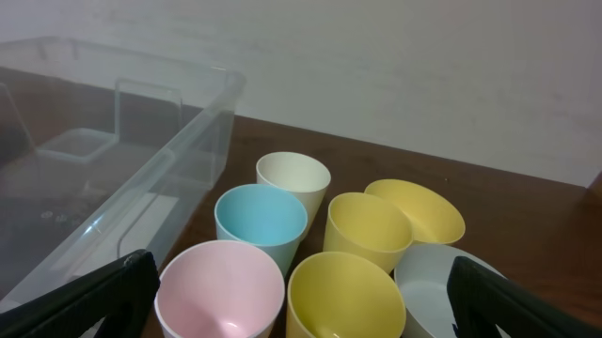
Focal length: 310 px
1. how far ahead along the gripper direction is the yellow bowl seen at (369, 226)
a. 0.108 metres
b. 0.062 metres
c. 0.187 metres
c
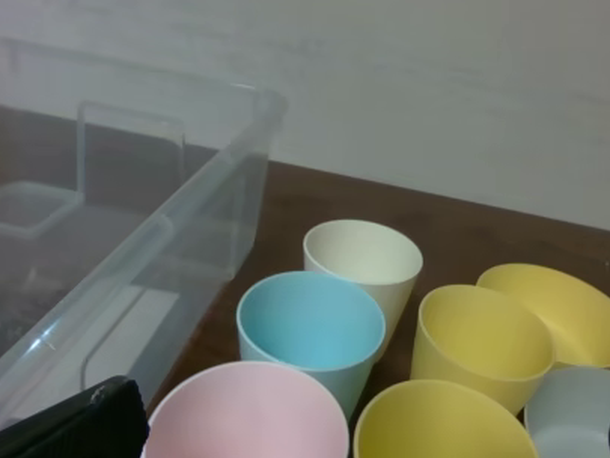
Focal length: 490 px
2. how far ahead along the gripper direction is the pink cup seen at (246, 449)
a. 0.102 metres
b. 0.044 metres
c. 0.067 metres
a
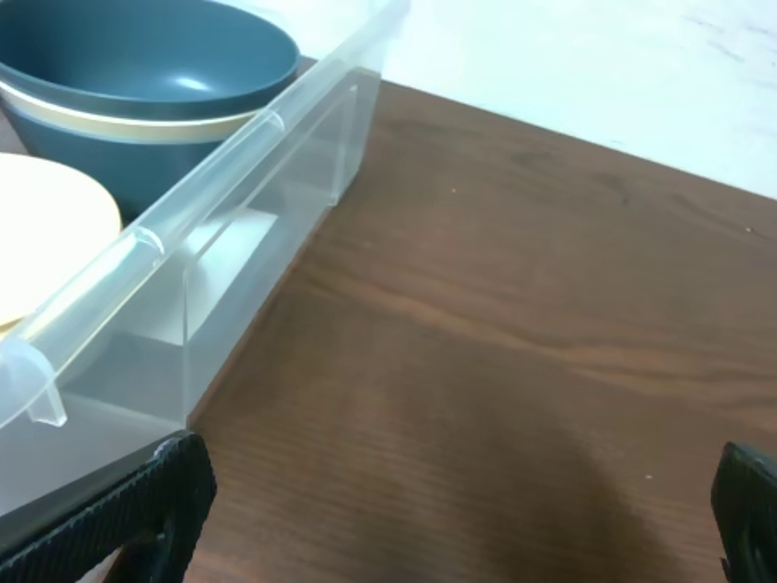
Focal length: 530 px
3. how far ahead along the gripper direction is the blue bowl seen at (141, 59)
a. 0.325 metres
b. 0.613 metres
a
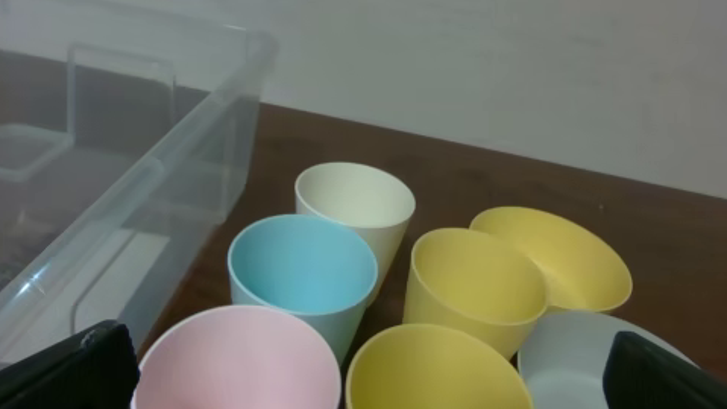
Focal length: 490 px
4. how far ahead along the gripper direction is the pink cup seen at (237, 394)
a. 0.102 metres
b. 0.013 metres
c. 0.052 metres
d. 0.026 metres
a
